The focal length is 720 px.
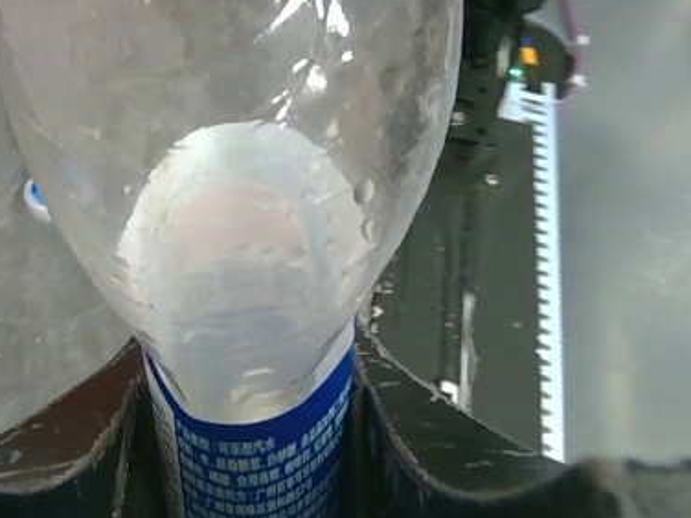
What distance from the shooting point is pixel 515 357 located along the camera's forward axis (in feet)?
1.58

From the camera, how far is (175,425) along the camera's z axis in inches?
3.58

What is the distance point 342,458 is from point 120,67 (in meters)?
0.05

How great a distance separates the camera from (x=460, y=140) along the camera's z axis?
1.768 feet

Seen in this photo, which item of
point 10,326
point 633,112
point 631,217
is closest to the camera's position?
point 10,326

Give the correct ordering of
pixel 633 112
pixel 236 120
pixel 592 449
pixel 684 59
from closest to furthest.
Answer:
pixel 236 120 < pixel 592 449 < pixel 633 112 < pixel 684 59

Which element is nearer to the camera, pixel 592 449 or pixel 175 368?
pixel 175 368

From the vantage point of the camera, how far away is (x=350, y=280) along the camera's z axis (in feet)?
0.26

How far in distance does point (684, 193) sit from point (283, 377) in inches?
22.42

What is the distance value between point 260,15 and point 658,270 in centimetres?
52.6

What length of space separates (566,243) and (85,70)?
1.630 ft

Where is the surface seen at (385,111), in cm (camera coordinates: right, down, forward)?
(0.4, -1.6, 7.8)

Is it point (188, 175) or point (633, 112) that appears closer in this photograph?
point (188, 175)

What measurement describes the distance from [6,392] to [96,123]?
378mm

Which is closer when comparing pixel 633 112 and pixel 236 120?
pixel 236 120

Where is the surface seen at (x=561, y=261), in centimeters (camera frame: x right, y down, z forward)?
(15.0, 0.1, 52.5)

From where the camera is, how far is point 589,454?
46.8 cm

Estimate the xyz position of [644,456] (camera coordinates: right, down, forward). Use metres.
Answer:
(0.185, 0.123, 0.476)

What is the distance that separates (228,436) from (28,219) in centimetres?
41.5

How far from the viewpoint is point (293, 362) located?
0.254 feet

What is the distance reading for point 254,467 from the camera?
0.263ft

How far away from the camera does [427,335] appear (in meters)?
0.48

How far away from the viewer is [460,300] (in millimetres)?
492
